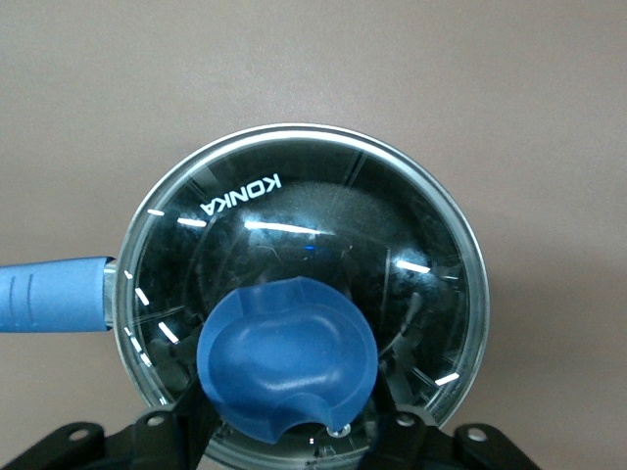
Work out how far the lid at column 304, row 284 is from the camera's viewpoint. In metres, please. 0.132 metres
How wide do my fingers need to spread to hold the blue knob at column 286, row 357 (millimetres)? 59 millimetres
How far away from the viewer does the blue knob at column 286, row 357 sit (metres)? 0.122 metres
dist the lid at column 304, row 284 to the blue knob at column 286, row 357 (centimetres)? 2.5 centimetres
